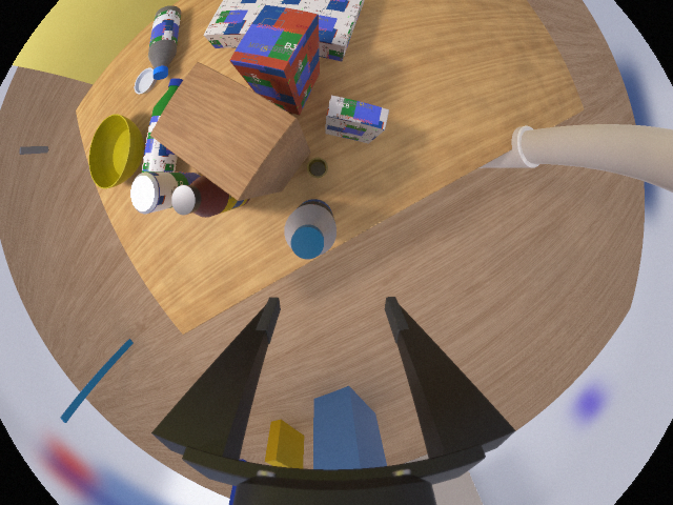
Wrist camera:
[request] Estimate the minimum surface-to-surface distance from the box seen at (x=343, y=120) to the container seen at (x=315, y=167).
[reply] 4.3 cm
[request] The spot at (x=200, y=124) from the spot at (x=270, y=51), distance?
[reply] 10.4 cm
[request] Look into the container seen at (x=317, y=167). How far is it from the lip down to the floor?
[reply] 3.0 cm
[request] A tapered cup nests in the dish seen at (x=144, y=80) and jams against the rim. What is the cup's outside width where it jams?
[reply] 5.2 cm
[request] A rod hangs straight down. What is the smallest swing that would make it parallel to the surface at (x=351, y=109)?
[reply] 90 degrees
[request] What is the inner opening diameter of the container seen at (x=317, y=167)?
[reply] 2.5 cm
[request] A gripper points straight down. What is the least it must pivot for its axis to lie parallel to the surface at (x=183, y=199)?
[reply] 90 degrees
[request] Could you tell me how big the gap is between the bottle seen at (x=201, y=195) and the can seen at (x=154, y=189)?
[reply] 3.6 cm
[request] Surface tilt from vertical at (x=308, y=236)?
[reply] 90 degrees
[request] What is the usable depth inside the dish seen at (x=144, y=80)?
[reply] 1.0 cm
